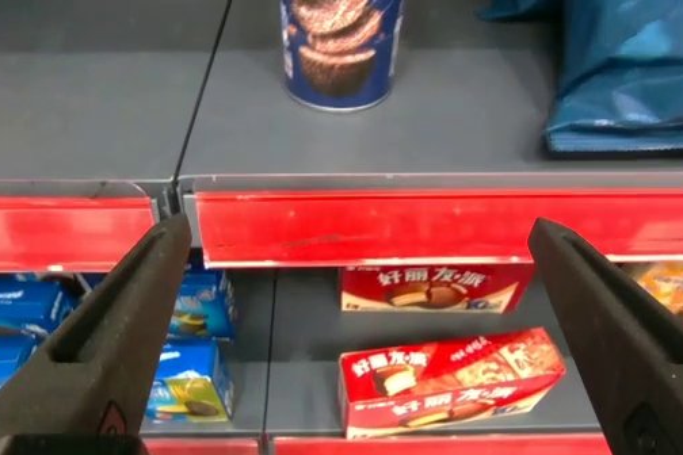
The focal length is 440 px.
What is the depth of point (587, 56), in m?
0.221
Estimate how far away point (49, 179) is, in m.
0.222
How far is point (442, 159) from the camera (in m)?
0.230
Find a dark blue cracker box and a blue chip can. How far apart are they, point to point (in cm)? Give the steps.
Dark blue cracker box: at (15, 306), depth ≈ 52.3 cm
Blue chip can: at (340, 33), depth ≈ 22.6 cm
Offset in the image plane ≈ 42.0 cm
Depth offset = 52.3 - 22.6 = 29.7 cm
Straight-line distance = √(offset in the image plane² + depth offset²) = √(42.0² + 29.7²) = 51.4 cm
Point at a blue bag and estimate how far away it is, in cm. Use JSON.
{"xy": [663, 85], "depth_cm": 19.6}
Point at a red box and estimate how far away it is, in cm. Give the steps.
Position in the image: (466, 379)
Edges: (341, 397), (564, 368)
Apparent span = √((564 - 341)² + (397 - 368)²) = 225 px
Real span ≈ 24.5 cm
Distance = focal length · real span / apparent span = 440 · 24.5 / 225 = 47.9 cm
